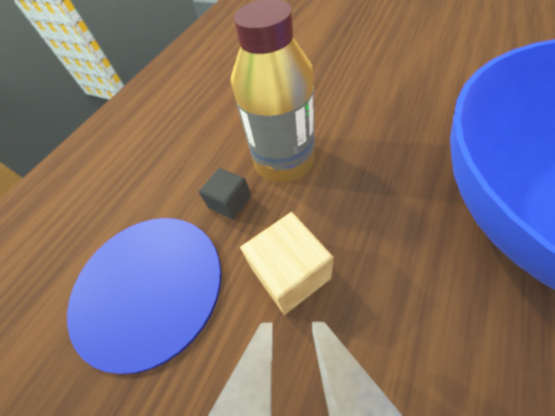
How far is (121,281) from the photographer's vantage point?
19.2 centimetres

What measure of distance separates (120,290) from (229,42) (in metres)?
0.311

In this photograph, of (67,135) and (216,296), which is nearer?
(216,296)

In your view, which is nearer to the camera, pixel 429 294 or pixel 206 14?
pixel 429 294

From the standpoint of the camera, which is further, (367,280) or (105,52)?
(105,52)

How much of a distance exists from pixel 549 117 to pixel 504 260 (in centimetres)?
11.1

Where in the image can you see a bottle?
[274,91]

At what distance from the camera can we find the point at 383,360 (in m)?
0.153

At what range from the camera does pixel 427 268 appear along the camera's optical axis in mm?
176

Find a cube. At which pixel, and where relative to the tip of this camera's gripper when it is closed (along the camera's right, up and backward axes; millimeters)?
(225, 193), offset (-42, 65, -62)

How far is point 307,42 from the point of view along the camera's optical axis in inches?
13.08

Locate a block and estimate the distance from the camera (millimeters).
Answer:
[289,262], 150 millimeters

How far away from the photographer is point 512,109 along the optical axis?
197 millimetres

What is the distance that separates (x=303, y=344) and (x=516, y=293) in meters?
0.124

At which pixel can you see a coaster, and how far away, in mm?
(144, 296), 184 mm

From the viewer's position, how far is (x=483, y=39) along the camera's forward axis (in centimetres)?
29.4

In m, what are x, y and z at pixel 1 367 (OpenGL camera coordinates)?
(-0.168, -0.097, -0.174)

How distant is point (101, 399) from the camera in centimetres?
15.9

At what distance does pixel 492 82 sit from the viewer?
18.3cm

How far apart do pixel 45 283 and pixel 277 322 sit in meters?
0.167

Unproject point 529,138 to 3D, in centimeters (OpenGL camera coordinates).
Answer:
(17.8, 4.9, -20.3)
